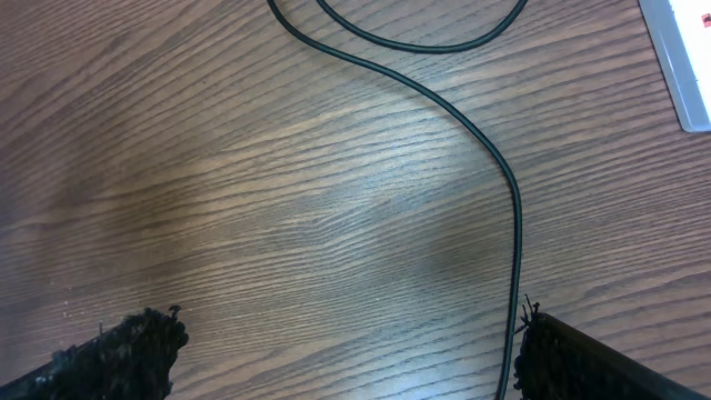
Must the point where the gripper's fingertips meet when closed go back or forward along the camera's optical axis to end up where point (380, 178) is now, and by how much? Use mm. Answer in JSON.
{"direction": "forward", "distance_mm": 163}

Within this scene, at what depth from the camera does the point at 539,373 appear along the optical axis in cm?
8.8

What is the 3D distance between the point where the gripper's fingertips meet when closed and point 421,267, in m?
0.169

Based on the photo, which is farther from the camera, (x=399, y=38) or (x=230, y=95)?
(x=230, y=95)

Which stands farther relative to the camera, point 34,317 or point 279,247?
point 34,317

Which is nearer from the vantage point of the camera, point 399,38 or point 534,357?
point 534,357

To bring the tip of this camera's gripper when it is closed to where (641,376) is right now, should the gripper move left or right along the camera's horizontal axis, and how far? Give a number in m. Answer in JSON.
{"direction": "right", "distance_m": 0.051}

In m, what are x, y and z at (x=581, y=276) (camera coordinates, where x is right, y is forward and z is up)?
(0.150, 0.234, -0.051)

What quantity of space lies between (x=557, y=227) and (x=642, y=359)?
0.099 metres

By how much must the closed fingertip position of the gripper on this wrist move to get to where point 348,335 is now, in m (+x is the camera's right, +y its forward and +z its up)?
(-0.003, 0.175, -0.068)

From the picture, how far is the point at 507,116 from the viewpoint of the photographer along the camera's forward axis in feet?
0.779

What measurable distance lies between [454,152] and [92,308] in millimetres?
337

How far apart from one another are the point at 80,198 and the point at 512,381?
14.93 inches

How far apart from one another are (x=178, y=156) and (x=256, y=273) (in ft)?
0.377

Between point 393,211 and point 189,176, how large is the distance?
0.167 meters

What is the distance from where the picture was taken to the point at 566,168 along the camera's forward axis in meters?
0.232

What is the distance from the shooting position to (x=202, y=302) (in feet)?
0.968

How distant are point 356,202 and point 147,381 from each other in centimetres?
19.2

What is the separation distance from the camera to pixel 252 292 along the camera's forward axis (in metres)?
0.285

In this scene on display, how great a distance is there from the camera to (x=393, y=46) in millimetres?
249

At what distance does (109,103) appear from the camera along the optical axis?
30.4 cm

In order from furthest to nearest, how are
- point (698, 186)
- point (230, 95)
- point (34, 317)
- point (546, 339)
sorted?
1. point (34, 317)
2. point (230, 95)
3. point (698, 186)
4. point (546, 339)

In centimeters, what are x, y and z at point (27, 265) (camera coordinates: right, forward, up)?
(-30.3, 33.3, -6.2)

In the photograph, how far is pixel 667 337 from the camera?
22.5 cm

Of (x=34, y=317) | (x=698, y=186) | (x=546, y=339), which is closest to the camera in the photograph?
(x=546, y=339)

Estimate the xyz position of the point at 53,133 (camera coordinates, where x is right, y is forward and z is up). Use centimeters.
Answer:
(-26.6, 31.8, 5.7)

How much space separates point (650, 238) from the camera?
22.4 cm
